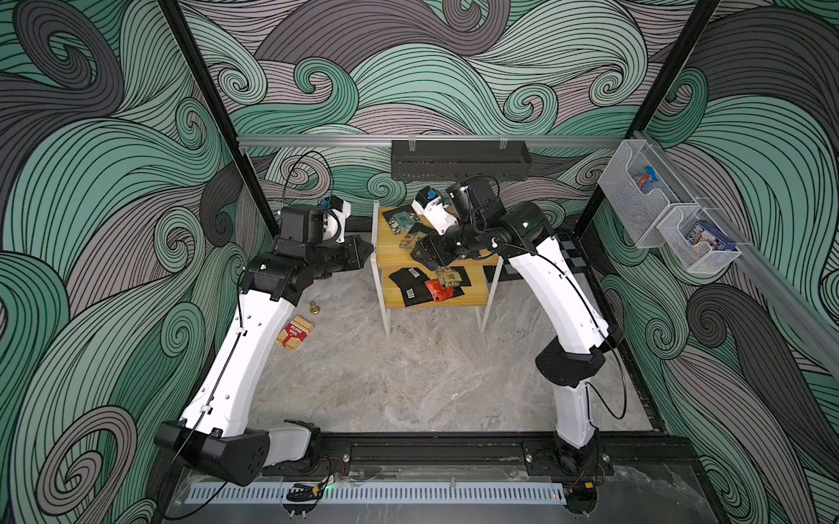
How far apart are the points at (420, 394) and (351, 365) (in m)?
0.212
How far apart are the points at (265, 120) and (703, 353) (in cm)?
130.1
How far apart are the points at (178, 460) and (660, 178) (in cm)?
112.1
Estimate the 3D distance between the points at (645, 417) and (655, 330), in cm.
23.4
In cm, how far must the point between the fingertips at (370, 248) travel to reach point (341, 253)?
11.8
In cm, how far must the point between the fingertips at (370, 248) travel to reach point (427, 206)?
17.7
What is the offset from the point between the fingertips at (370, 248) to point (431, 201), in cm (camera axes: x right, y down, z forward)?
12.8, -8.6, -10.6
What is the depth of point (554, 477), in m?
0.724
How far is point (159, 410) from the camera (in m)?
0.701
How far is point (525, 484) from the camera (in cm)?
72.4
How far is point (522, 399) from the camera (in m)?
0.840
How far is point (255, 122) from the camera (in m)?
0.945
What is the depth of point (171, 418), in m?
0.736
